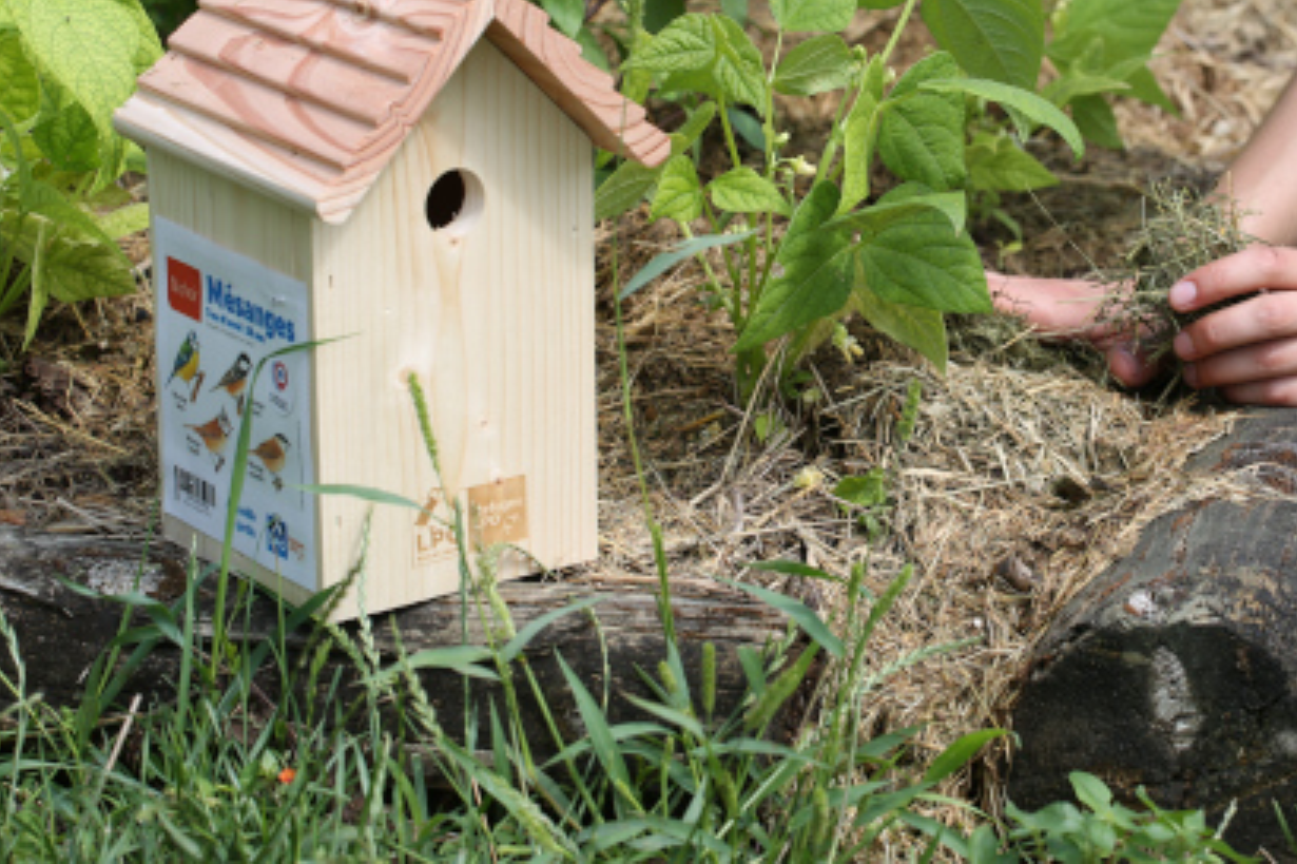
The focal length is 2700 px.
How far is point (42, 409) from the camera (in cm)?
117.6
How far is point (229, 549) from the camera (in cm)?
100.8
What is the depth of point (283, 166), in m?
0.956
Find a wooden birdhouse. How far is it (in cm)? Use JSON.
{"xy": [381, 261], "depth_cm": 98.1}
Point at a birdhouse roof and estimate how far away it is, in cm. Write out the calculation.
Location: (349, 61)
Edge pixels: (140, 80), (596, 68)
Size in pixels = sqrt((596 - 140)^2 + (80 - 68)^2) = 456 px
Physical size: about 16.6 cm
Depth = focal length * physical size / size in pixels = 2700 * 16.6 / 456 = 98.3 cm
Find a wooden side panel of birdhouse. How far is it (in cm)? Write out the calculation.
Location: (466, 343)
Edge pixels: (428, 596), (498, 52)
Size in pixels = sqrt((498 - 428)^2 + (596 - 52)^2) = 548 px
Physical size: about 20.6 cm
Depth = focal length * physical size / size in pixels = 2700 * 20.6 / 548 = 101.5 cm
